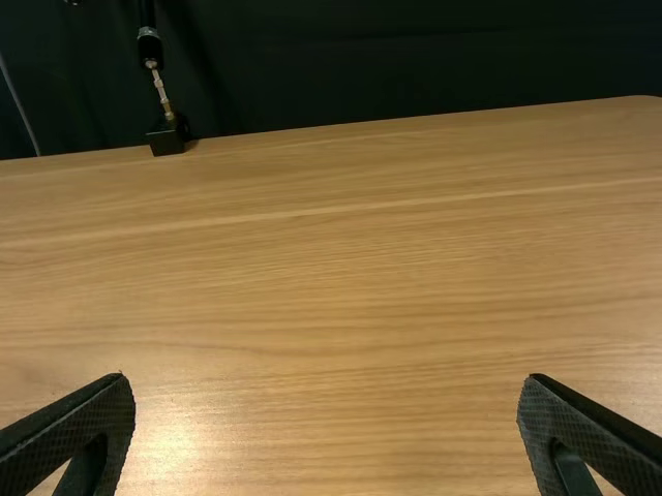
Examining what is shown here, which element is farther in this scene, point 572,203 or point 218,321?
point 572,203

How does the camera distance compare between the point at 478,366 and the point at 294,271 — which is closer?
the point at 478,366

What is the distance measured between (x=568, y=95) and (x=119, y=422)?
730mm

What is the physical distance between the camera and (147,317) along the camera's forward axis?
31.9 centimetres

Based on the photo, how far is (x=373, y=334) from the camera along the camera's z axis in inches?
11.15

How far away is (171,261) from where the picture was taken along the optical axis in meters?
0.373

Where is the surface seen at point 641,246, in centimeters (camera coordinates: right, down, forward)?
(25.9, -0.3, 32.4)

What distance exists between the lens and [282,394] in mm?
253

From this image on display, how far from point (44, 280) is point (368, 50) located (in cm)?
52.4

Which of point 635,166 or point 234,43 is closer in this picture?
point 635,166

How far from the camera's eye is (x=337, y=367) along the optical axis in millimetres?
265

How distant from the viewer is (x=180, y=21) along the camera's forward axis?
0.612m

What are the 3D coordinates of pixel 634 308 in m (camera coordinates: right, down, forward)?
(0.216, 0.041, 0.277)

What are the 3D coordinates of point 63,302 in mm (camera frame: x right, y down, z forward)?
(-227, 46, 346)

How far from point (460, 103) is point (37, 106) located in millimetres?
739

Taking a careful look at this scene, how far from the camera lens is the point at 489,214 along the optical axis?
1.249 ft

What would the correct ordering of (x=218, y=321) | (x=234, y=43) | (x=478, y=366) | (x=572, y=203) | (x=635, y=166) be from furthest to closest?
1. (x=234, y=43)
2. (x=635, y=166)
3. (x=572, y=203)
4. (x=218, y=321)
5. (x=478, y=366)

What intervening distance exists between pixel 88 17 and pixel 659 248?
0.792 m

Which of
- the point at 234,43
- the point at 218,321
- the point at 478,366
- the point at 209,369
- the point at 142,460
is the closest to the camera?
the point at 142,460

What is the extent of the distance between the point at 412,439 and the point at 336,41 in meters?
0.572

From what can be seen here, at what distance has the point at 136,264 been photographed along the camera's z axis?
14.88 inches

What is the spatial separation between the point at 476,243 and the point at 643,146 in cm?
27.9

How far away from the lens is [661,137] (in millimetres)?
463
